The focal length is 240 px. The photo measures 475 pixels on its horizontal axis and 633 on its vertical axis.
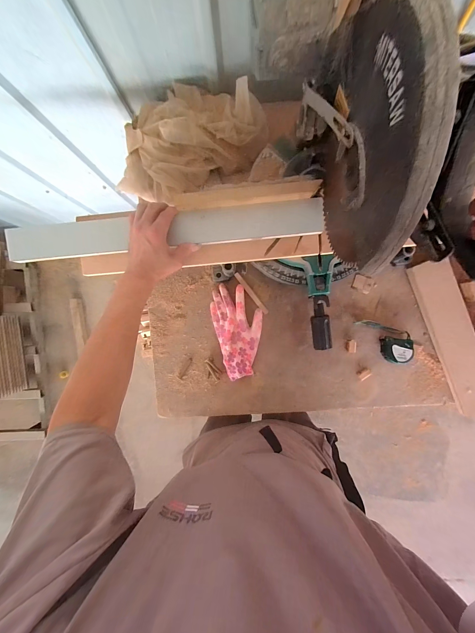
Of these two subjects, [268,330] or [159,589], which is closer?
[159,589]

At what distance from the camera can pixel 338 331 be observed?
56.0cm

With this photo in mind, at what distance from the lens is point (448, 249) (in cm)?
26.8

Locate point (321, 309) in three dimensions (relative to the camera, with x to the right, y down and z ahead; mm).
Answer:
(179, -13, 508)

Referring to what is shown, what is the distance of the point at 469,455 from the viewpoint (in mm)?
1454

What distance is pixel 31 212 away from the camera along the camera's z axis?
113.7cm

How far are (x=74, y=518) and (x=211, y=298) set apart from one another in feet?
1.375

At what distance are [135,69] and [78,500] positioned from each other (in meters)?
0.760

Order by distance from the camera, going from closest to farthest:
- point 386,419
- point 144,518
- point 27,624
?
point 27,624
point 144,518
point 386,419

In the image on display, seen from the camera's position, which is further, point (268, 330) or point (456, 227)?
point (268, 330)

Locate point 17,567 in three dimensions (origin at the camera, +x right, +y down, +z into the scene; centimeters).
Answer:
(-18.4, 21.1, 18.9)

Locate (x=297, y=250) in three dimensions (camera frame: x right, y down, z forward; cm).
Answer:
(11.5, -12.7, 46.2)

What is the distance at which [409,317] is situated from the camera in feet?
1.819

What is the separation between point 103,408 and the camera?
327 millimetres

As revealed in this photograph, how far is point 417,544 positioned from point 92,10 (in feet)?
8.394

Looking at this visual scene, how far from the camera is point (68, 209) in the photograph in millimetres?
1087

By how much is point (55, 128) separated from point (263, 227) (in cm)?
67.8

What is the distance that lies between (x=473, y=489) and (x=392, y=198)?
7.183 ft

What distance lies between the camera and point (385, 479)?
1.450 meters

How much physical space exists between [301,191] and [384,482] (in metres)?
1.820

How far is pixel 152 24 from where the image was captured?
0.439 metres

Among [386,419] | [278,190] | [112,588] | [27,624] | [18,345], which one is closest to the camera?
[27,624]
